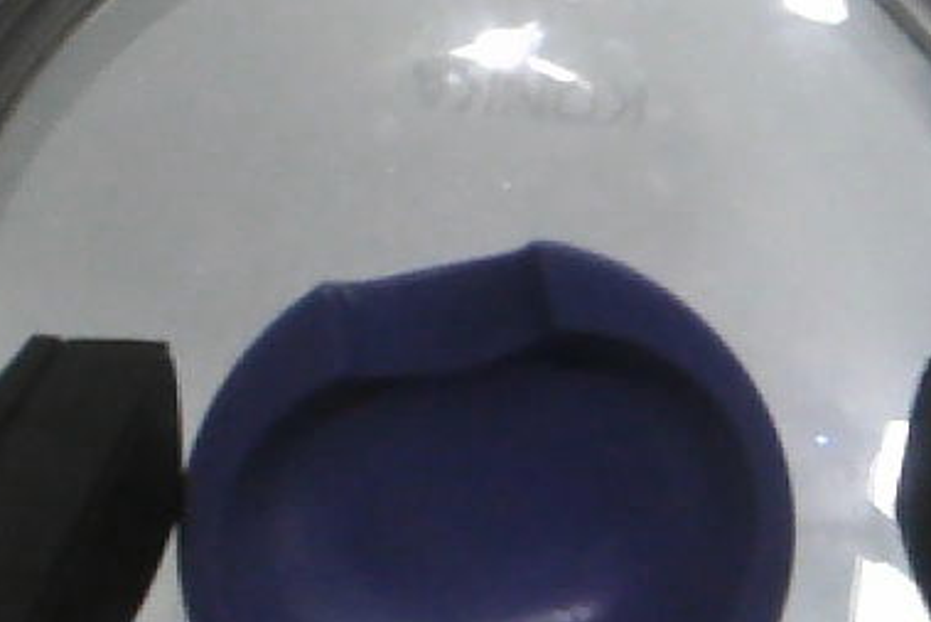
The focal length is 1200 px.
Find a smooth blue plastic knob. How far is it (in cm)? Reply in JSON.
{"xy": [487, 532], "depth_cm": 12.5}
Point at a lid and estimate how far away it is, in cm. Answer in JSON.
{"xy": [411, 25], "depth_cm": 17.3}
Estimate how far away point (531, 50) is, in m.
0.174
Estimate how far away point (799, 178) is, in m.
0.176
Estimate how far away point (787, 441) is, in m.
0.178
